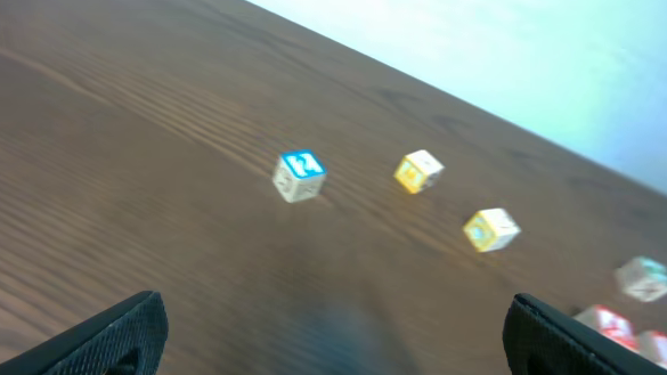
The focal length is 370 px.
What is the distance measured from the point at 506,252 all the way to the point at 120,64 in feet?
1.402

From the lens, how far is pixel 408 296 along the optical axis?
0.944 feet

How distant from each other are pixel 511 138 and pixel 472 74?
124 millimetres

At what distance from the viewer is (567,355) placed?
7.1cm

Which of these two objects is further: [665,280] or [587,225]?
[587,225]

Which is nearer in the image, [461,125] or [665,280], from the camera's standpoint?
[665,280]

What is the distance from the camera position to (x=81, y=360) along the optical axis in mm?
66

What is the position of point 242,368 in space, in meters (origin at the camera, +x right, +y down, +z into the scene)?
(-0.052, 0.104, 0.213)

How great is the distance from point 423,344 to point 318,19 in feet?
1.712

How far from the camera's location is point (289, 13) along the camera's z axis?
0.606 metres

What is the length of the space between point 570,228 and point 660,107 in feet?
0.980

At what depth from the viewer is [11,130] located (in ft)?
0.891

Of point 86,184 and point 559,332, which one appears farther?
point 86,184

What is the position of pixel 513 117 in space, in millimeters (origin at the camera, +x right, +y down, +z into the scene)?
(301, -116, 614)

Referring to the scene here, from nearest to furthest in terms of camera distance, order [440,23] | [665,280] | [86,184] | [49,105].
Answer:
[86,184] < [49,105] < [665,280] < [440,23]

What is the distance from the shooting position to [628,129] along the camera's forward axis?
1.899 ft

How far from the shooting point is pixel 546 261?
14.77 inches

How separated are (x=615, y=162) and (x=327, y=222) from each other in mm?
565

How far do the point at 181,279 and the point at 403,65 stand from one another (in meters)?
0.504

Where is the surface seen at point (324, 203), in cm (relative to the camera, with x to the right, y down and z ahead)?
(-0.8, 1.4, 32.7)

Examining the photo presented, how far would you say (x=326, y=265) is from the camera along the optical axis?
28.3 cm

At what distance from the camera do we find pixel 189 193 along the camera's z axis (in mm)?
287

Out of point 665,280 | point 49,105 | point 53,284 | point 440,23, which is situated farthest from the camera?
point 440,23
